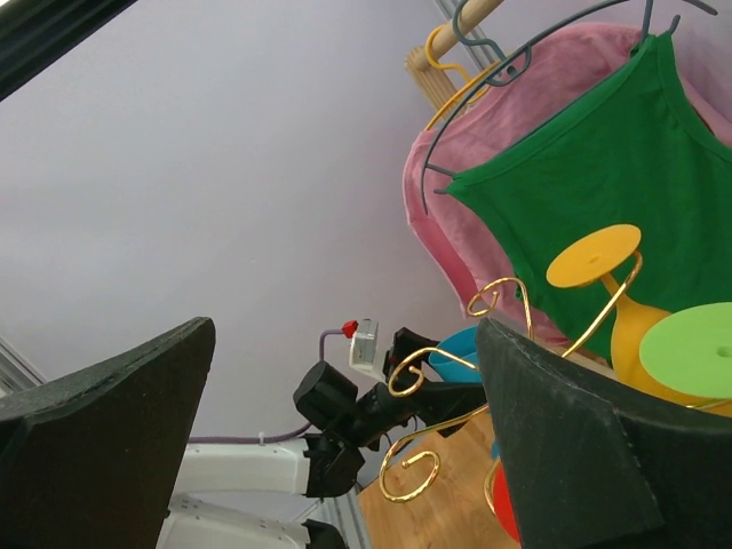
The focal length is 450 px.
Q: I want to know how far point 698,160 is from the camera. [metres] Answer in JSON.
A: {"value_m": 0.517}
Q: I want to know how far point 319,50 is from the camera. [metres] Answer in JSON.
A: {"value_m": 0.806}
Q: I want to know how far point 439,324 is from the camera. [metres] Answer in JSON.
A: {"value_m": 0.929}
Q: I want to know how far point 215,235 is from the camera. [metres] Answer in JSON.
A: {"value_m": 0.816}
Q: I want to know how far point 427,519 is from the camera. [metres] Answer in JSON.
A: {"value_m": 0.703}
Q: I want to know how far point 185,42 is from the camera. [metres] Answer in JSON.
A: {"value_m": 0.759}
